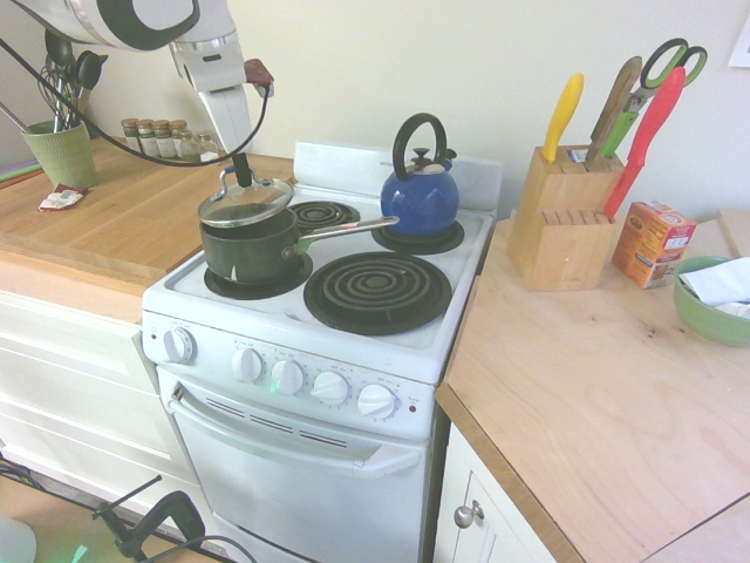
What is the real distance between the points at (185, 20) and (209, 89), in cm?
7.3
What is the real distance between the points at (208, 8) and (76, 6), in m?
0.13
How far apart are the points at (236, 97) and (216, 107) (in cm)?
2.6
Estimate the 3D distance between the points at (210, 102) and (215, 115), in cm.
1.5
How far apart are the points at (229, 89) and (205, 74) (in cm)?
3.1
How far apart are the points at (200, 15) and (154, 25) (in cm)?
7.5
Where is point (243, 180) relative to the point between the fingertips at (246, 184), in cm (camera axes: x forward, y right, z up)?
-1.7, -0.1, 0.4
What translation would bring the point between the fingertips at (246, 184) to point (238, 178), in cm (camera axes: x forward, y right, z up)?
-2.2, -0.7, 0.4
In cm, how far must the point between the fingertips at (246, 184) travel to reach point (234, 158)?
5.6
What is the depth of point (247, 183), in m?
0.71
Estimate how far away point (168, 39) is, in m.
0.49
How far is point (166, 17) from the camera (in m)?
0.48
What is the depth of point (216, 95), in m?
0.55
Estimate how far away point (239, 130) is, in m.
0.57
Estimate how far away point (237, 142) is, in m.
0.57
